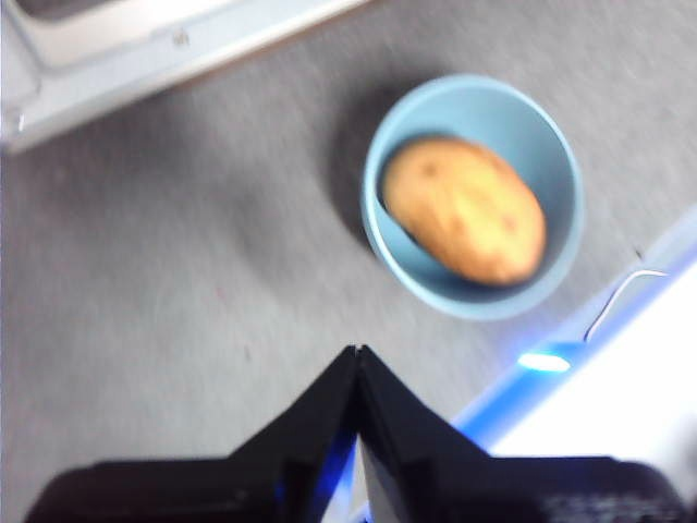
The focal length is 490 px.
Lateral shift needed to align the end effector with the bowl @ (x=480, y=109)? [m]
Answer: Right 0.066 m.
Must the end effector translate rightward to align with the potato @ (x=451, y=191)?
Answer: Yes.
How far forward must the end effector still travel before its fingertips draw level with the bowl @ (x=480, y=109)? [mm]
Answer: 175 mm.
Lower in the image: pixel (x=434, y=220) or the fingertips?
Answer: The fingertips.
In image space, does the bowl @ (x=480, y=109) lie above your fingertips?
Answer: Yes.
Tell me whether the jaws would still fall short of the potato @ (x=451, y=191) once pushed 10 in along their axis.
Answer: No.
